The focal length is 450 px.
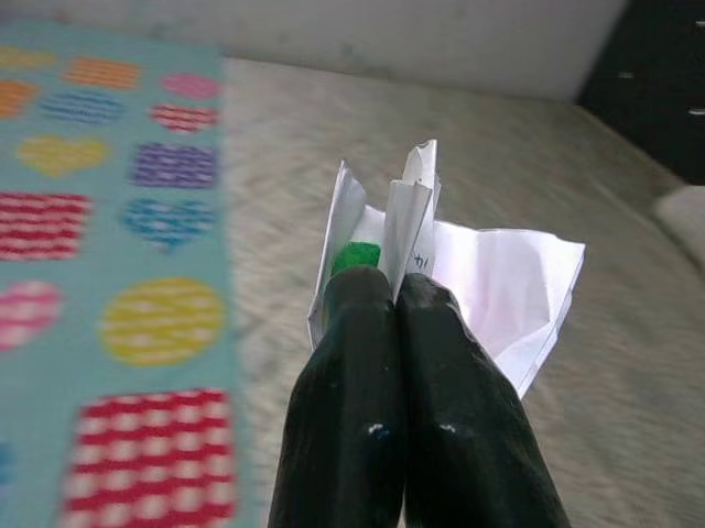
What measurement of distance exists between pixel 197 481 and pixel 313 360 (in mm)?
398

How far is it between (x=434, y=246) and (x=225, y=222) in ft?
1.939

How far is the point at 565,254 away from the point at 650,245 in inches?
39.40

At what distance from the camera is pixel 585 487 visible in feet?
1.576

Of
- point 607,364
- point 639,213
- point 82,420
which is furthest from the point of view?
point 639,213

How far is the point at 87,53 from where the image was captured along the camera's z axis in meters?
0.973

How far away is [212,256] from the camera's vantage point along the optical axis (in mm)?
618

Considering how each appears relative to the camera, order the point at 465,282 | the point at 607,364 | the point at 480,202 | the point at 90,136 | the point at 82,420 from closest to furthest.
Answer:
1. the point at 465,282
2. the point at 82,420
3. the point at 607,364
4. the point at 90,136
5. the point at 480,202

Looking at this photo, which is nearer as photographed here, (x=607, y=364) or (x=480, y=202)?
(x=607, y=364)

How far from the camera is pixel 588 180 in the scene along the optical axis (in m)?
1.132

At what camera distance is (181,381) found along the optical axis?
470 mm

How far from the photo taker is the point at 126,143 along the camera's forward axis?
768 mm

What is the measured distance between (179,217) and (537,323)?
2.073 ft

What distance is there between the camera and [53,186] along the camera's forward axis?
2.120 ft

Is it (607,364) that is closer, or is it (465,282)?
(465,282)

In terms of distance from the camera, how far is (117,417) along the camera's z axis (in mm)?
426

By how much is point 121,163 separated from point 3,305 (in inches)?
12.50

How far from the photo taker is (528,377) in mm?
117

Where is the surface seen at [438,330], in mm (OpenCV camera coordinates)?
(14, 11, 75)

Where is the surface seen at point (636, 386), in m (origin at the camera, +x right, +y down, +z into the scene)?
(0.386, 0.168, 0.614)

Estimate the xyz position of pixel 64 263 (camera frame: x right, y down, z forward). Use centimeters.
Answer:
(-35.9, -0.2, 54.9)

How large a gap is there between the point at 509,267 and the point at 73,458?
0.428m
